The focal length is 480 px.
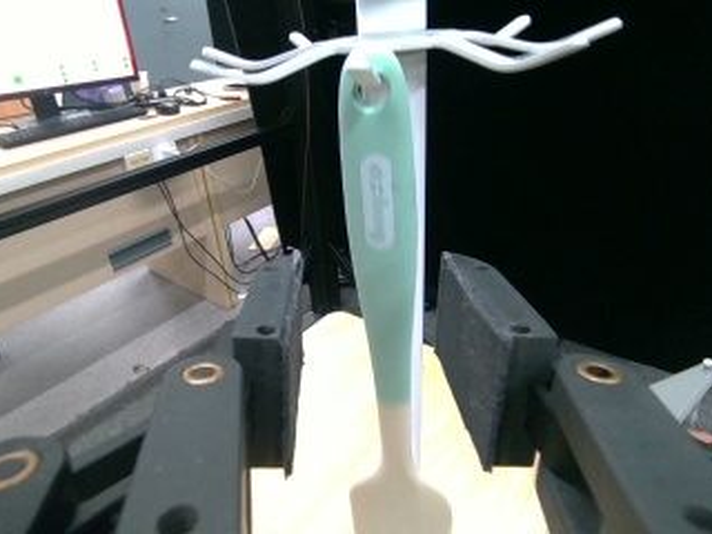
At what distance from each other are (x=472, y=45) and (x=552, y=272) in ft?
4.144

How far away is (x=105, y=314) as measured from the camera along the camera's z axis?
6.021ft

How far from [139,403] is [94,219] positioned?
1.864 ft

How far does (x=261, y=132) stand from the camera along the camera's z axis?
134.3cm

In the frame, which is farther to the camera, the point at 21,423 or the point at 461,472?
the point at 21,423

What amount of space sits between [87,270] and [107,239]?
10.9cm

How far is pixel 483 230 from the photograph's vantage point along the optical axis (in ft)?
4.470

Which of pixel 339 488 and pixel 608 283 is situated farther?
pixel 608 283

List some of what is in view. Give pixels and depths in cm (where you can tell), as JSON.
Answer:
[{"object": "spatula", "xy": [386, 256]}, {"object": "monitor", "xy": [18, 43], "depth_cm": 132.9}]

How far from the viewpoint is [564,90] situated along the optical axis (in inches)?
41.85

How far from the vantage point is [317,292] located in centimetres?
164.4

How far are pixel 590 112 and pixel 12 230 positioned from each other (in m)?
1.199

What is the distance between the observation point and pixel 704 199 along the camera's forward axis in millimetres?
1014

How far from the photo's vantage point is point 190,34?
282.1 cm

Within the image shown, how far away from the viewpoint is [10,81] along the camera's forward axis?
1340 millimetres

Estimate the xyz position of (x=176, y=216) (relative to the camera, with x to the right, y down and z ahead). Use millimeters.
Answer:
(-599, -166, 1570)

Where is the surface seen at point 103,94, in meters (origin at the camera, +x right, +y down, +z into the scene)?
(-0.895, -0.610, 1.641)

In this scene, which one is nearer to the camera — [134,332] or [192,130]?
[192,130]
